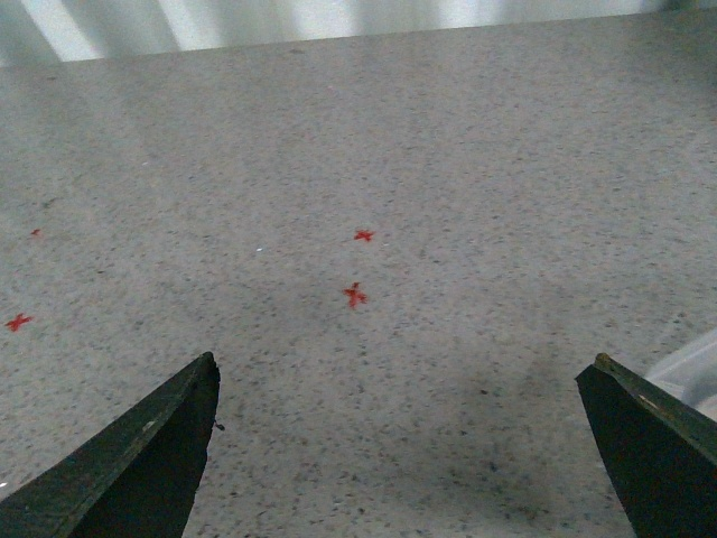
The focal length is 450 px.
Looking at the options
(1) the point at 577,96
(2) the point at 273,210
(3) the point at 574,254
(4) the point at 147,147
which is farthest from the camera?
(4) the point at 147,147

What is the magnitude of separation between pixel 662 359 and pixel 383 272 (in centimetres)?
14.5

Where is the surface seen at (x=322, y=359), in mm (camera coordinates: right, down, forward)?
(-18, 43, 230)

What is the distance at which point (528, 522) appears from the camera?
0.173 metres

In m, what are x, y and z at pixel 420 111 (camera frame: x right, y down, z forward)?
(0.052, -0.136, 0.369)

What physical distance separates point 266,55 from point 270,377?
1.260 feet

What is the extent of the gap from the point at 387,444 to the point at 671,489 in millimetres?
136

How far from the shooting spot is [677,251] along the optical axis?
0.247m

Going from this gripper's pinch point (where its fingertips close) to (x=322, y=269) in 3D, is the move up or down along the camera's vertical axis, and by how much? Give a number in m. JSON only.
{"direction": "up", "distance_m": 0.025}

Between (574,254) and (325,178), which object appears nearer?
(574,254)

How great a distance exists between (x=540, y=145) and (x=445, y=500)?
0.824 ft

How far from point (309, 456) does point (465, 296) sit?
0.379 feet

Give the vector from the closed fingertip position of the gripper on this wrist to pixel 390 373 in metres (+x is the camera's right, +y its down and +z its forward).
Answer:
(0.007, 0.027, 0.119)

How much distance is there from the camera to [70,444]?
217 mm

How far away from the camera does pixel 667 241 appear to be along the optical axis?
9.89 inches

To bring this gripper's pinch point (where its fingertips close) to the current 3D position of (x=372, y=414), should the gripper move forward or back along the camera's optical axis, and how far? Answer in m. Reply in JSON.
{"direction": "forward", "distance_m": 0.107}

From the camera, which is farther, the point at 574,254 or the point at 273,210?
the point at 273,210

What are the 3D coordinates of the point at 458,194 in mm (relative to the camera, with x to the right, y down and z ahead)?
(67, -54, 298)

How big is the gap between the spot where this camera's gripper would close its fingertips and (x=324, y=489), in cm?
11.5

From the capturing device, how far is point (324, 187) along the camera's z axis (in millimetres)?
320

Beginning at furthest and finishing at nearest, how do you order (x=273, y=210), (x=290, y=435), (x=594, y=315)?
(x=273, y=210)
(x=594, y=315)
(x=290, y=435)

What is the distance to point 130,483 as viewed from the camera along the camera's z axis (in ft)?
0.221

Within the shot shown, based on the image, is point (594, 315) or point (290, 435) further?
point (594, 315)

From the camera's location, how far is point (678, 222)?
259mm

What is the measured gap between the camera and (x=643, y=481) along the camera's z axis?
81mm

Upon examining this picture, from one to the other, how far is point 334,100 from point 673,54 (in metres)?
0.293

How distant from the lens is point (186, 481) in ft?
0.279
